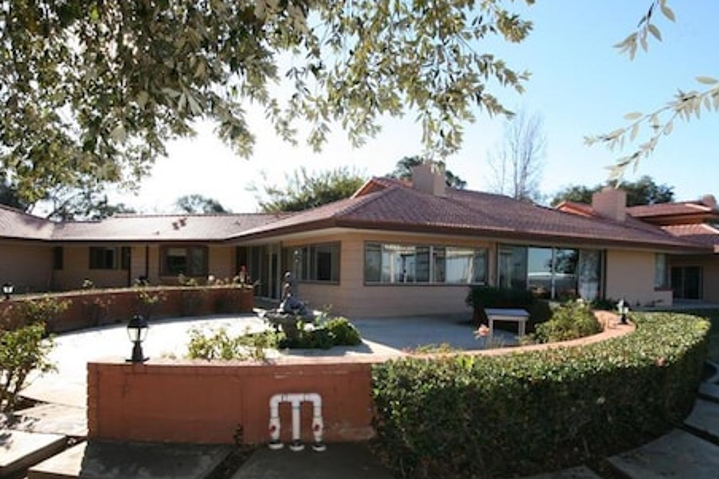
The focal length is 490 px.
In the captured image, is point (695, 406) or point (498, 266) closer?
point (695, 406)

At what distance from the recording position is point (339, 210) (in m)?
14.2

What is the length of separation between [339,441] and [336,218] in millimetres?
8598

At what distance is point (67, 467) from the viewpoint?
339 cm

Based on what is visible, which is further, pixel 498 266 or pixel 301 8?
pixel 498 266

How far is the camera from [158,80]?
3.14 m

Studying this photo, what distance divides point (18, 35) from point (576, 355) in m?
5.80

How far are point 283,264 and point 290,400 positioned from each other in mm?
14877

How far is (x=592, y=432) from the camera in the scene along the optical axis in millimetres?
3747

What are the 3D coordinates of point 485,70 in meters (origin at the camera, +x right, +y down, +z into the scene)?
(1.02, -1.35, 4.12)

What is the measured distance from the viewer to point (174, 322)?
1290cm

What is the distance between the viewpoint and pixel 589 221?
2027 centimetres

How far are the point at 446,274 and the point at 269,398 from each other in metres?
12.3

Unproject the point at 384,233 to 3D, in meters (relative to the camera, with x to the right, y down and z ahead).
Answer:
(0.69, -0.14, 13.94)

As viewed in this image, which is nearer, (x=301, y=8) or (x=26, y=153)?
(x=301, y=8)

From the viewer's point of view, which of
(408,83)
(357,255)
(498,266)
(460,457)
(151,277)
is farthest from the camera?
(151,277)

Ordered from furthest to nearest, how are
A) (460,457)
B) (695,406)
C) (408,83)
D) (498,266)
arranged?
(498,266) > (695,406) > (408,83) > (460,457)

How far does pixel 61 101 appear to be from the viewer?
4425 mm

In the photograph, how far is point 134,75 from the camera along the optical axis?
10.8 feet

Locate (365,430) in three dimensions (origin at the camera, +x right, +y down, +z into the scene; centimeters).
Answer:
(4, 158, 397)

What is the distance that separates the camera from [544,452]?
353 cm

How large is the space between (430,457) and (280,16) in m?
3.32

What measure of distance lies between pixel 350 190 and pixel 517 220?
20.4 meters
